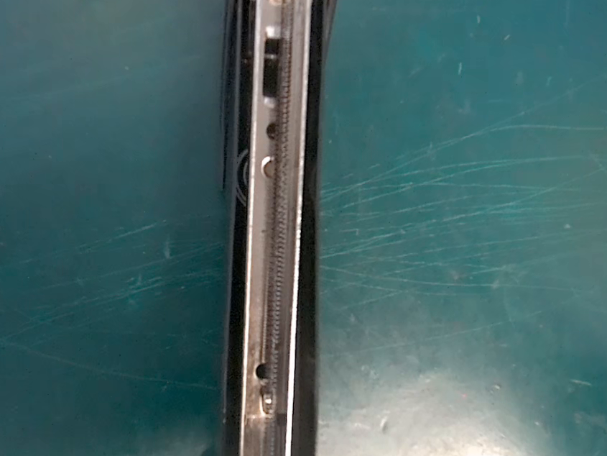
- Any idea how far the stapler located at x=274, y=218 is from point x=447, y=426?
[A] 2.0 in
[B] 3.2 in
- [B]
- what depth is the stapler located at x=274, y=218 at
[A] 9.5 in
[B] 4.7 in
- [B]
- What's the depth of point x=44, y=1 in this frame?
[A] 9.9 in
[B] 5.2 in
[C] 2.7 in
- [B]
- Depth of point x=535, y=167 from the viewer?
[A] 1.4 in
[B] 3.8 in
[C] 6.2 in
[D] 2.3 in
- [C]
- How far would I have to move to get from point x=441, y=49 to point x=24, y=142 in a straight line?
[A] 18.4 in
[B] 35.4 in
[C] 9.6 in
[D] 5.0 in
- [D]
- Is it the case that point x=576, y=211 is closer to the camera than point x=24, y=142?
[A] No
[B] Yes
- [A]
- How far from the camera would you say point x=447, y=426 is?
[A] 5.9 in
[B] 0.7 in
[C] 1.5 in
[D] 2.9 in
- [A]
- Between point x=576, y=211 and point x=535, y=167, how far is it?
[A] 1.5 in
[B] 0.7 in
- [B]
